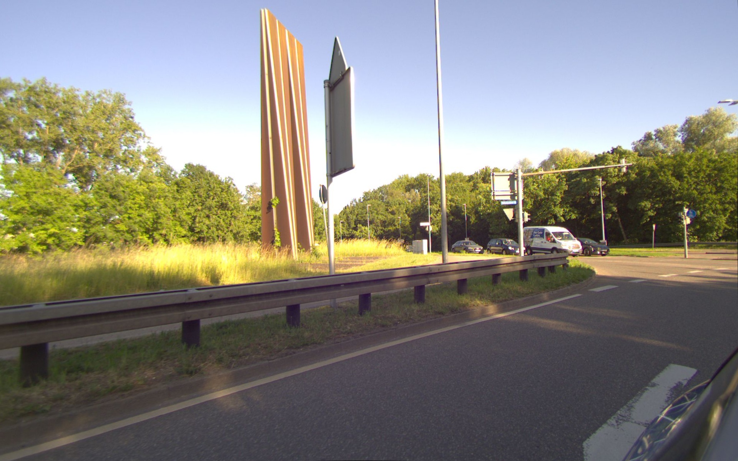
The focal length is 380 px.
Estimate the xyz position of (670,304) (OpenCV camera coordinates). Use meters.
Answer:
(6.24, 1.53, 7.78)

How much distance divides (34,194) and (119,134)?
27.1 m

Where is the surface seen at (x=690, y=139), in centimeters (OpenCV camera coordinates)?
(5258, -1347, 6151)

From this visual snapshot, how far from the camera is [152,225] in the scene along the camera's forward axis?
163 ft

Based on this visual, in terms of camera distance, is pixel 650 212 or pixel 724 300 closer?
pixel 724 300

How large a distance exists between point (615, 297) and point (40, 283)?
41.4 ft

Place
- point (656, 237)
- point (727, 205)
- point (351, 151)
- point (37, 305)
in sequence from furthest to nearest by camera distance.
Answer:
point (656, 237) > point (727, 205) > point (37, 305) > point (351, 151)

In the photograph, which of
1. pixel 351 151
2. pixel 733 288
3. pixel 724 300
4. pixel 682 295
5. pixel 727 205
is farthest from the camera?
pixel 727 205

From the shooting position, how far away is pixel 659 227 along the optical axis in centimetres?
4768

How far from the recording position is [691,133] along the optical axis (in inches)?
2414

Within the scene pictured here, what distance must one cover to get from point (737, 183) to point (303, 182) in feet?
166

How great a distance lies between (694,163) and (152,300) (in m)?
56.7

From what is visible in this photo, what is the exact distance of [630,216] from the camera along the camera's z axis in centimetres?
5169

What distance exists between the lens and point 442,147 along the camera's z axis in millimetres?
9550

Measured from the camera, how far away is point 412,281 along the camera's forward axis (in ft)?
20.6

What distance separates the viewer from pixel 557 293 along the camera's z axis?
8.66 meters

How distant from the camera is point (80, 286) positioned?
8.49 m

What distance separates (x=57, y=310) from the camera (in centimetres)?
708

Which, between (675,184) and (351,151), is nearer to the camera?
(351,151)

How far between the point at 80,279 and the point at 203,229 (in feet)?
174

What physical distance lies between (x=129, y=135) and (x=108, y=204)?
24117mm

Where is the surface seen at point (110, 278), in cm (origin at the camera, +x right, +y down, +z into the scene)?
(-604, 120, 909)
